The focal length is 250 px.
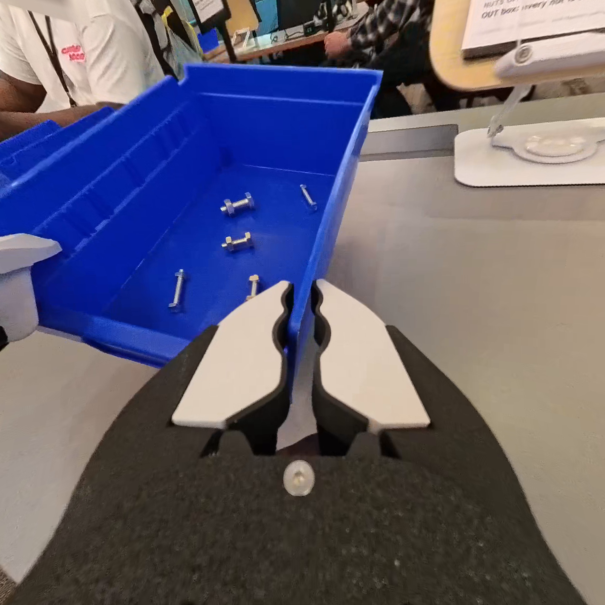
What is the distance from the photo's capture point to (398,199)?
0.353m

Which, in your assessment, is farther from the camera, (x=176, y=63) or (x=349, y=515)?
(x=176, y=63)

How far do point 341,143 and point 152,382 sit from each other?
30.8 cm

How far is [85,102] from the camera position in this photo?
2.719ft

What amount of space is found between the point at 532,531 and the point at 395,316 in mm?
203

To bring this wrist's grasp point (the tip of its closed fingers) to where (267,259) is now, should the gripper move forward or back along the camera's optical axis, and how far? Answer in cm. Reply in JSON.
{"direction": "forward", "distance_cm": 11.0}

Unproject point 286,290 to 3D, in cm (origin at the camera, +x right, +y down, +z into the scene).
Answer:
(-0.7, -0.6, 11.6)

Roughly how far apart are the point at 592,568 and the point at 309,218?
30.8 centimetres

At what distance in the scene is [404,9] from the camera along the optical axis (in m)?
1.055

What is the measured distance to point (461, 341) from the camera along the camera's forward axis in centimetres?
21.4

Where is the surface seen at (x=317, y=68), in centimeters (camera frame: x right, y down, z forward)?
(1.5, -22.7, 24.6)

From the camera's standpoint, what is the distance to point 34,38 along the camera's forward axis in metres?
0.772

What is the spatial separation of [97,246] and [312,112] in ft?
0.815

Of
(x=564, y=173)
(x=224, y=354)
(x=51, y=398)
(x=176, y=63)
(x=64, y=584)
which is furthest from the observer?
(x=176, y=63)

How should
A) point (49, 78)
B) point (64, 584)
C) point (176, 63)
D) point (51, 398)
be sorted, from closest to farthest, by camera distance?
1. point (64, 584)
2. point (51, 398)
3. point (49, 78)
4. point (176, 63)

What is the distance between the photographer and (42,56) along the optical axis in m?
0.797

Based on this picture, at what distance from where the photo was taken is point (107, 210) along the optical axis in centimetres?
22.0

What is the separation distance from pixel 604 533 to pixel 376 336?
0.181m

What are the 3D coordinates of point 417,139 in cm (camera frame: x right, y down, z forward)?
(20.3, -28.8, 44.7)

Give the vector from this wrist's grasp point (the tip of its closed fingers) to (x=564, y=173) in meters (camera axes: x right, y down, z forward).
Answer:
(0.318, -0.146, 0.164)

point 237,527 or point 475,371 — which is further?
point 475,371

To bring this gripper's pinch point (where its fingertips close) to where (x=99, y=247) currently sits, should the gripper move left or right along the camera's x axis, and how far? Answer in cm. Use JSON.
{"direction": "left", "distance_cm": 17.3}

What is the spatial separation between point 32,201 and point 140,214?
0.082 meters

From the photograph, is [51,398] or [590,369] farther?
[51,398]

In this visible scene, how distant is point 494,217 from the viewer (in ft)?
0.963

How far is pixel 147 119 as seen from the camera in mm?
242

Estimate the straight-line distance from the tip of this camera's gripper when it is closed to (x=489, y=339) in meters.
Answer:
0.174
